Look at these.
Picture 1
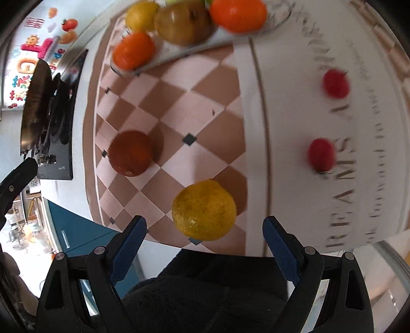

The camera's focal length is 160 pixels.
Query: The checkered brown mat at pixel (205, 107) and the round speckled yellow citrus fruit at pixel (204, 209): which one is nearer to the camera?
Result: round speckled yellow citrus fruit
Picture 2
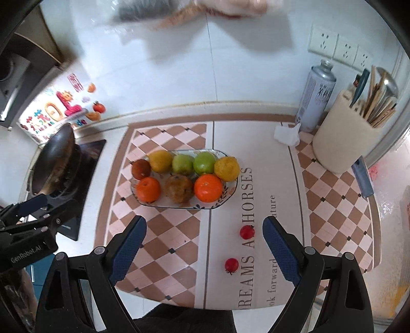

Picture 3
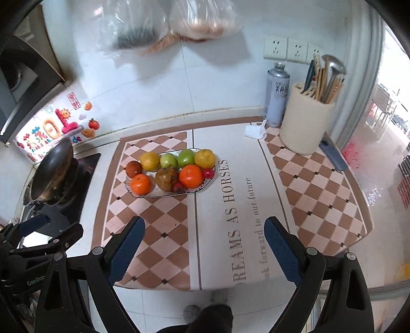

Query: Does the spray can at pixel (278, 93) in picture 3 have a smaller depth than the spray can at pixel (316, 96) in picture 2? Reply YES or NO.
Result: NO
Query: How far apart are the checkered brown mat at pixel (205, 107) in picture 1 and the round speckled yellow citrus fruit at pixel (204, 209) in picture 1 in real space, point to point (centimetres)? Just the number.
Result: 11.0
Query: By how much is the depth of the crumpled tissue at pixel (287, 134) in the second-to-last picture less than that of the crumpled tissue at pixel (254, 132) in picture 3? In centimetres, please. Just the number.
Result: 10.9
